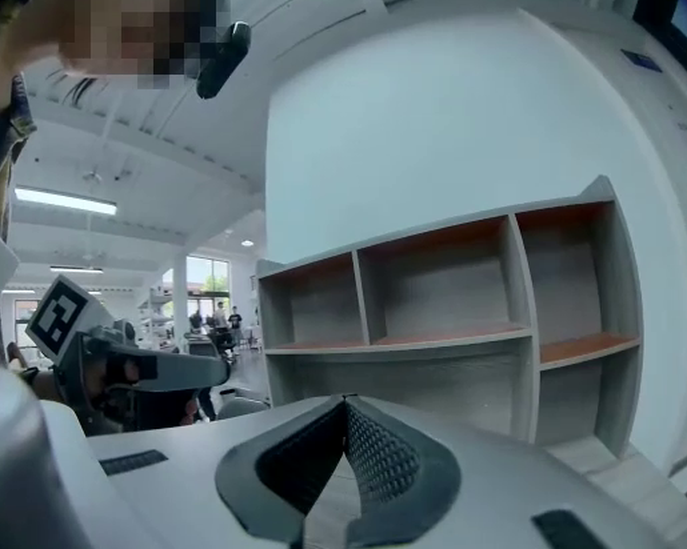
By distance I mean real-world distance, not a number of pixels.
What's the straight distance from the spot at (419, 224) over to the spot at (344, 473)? 26.5 inches
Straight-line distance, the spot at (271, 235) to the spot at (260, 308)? 12.8 inches
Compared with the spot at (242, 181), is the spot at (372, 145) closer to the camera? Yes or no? Yes
